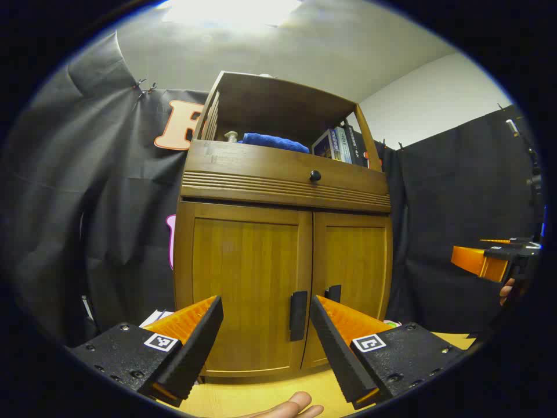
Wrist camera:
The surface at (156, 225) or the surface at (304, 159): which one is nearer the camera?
The surface at (304, 159).

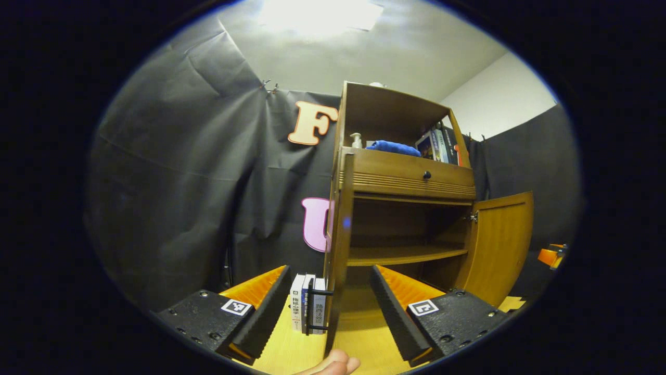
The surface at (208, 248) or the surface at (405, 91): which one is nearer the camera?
The surface at (208, 248).

